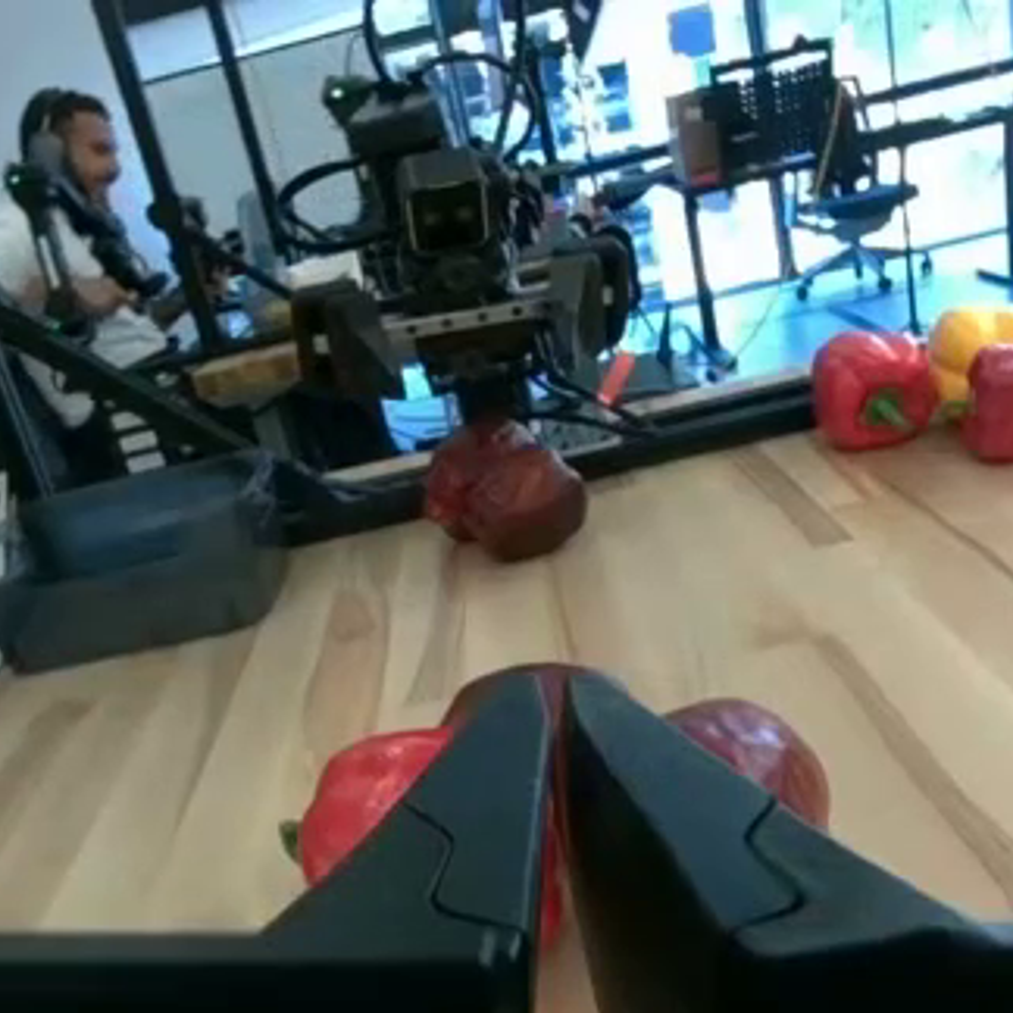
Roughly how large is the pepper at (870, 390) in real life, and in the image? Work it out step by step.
Actual span ~ 7.5 cm
Endpoints: (814, 390), (933, 390)
Span in pixels = 933 - 814 = 119 px
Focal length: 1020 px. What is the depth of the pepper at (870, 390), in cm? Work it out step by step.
Depth = focal length * actual span / span in pixels = 1020 * 7.5 / 119 = 64.3 cm
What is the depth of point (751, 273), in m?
4.05
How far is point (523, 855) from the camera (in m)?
0.07
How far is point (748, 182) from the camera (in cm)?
379.2
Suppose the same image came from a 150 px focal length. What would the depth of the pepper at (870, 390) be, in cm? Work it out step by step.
Depth = focal length * actual span / span in pixels = 150 * 7.5 / 119 = 9.5 cm
